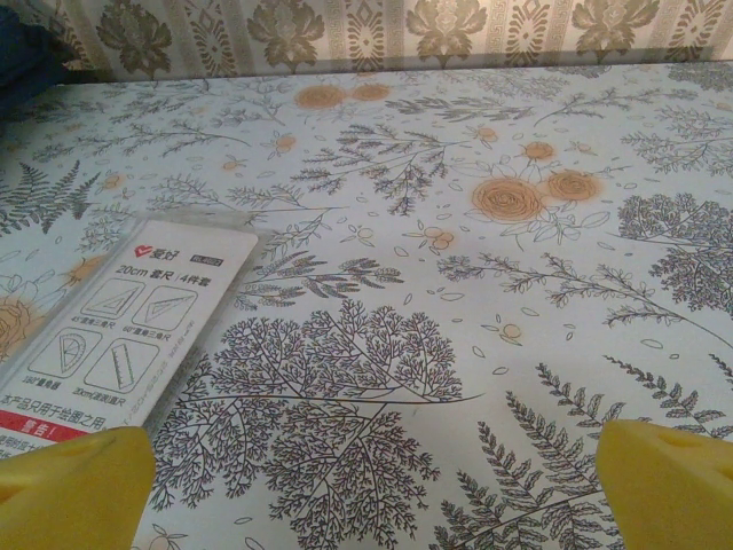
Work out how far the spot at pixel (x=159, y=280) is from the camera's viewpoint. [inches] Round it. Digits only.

9

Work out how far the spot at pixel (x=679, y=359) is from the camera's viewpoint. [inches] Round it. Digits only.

7

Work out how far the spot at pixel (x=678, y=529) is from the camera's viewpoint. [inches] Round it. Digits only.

3

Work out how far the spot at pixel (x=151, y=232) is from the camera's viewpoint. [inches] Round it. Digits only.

10

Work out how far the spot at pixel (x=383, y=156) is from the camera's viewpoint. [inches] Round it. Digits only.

12

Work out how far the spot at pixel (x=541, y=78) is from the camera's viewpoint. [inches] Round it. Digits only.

14

